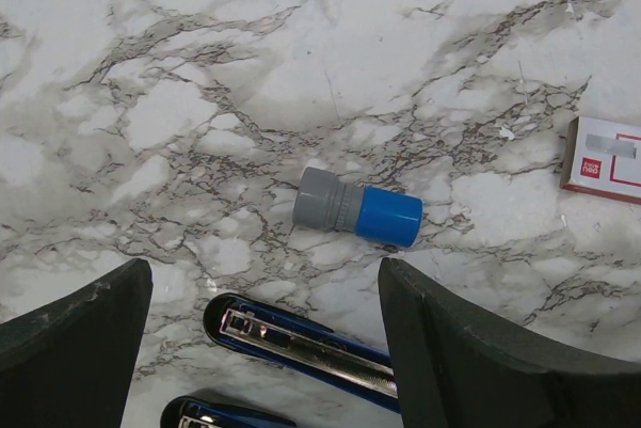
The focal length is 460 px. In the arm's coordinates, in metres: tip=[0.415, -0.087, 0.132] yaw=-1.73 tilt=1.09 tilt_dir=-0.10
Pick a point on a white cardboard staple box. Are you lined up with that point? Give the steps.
White cardboard staple box: at (635, 164)
Where the gripper would land, going straight down: (296, 286)
Offset right in the picture ≈ 0.181 m
Offset up in the picture ≈ 0.061 m
Picture right, in the arm's axes = (cos(yaw), sin(yaw)) = (cos(-1.73), sin(-1.73)) = (-0.159, -0.987)
Picture up, in the arm's axes = (-sin(yaw), cos(yaw)) = (0.987, -0.159)
Move = offset right * picture right + offset up * picture up = 0.181 * (-0.159, -0.987) + 0.061 * (0.987, -0.159) = (0.031, -0.188) m
Target = tip + move = (0.415, -0.087) + (0.031, -0.188) = (0.446, -0.275) m
Length of the move = sqrt(0.031^2 + (-0.188)^2) = 0.191 m
Lined up (within 0.02 m)? 0.191 >= 0.02, so no
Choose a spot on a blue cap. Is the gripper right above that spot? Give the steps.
Blue cap: at (389, 220)
Where the gripper would land, going straight down: (296, 286)
Offset right in the picture ≈ 0.050 m
Offset up in the picture ≈ 0.032 m
Picture right, in the arm's axes = (cos(yaw), sin(yaw)) = (cos(-1.73), sin(-1.73)) = (-0.159, -0.987)
Picture up, in the arm's axes = (-sin(yaw), cos(yaw)) = (0.987, -0.159)
Move = offset right * picture right + offset up * picture up = 0.050 * (-0.159, -0.987) + 0.032 * (0.987, -0.159) = (0.024, -0.054) m
Target = tip + move = (0.415, -0.087) + (0.024, -0.054) = (0.439, -0.141) m
Length of the move = sqrt(0.024^2 + (-0.054)^2) = 0.059 m
Lined up (within 0.02 m)? 0.059 >= 0.02, so no
